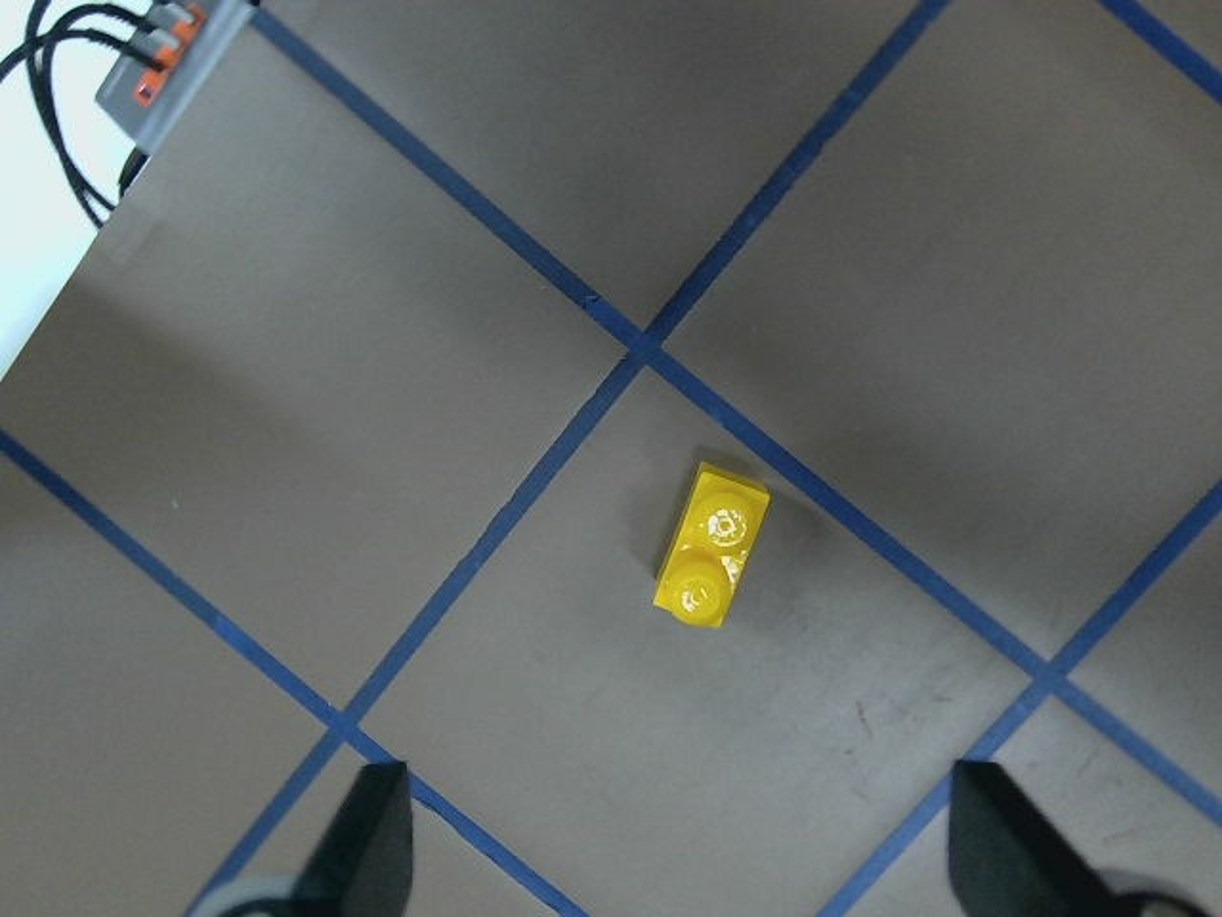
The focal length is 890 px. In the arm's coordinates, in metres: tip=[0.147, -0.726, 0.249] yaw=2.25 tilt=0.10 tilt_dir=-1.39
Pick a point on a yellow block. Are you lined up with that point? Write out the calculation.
Yellow block: at (728, 505)
Going straight down, the gripper lands at: (695, 569)
Error right in the picture: about 0.014 m
Error up in the picture: about 0.026 m
Picture right, in the arm's axes = (cos(yaw), sin(yaw)) = (cos(2.25), sin(2.25)) = (-0.628, 0.778)
Picture up, in the arm's axes = (-sin(yaw), cos(yaw)) = (-0.778, -0.628)
Move = error right * picture right + error up * picture up = 0.014 * (-0.628, 0.778) + 0.026 * (-0.778, -0.628) = (-0.029, -0.005) m
Goal = tip + move = (0.147, -0.726) + (-0.029, -0.005) = (0.118, -0.731) m
Length of the move = sqrt((-0.029)^2 + (-0.005)^2) = 0.029 m
Lined up (within 0.02 m)? 0.029 >= 0.02, so no
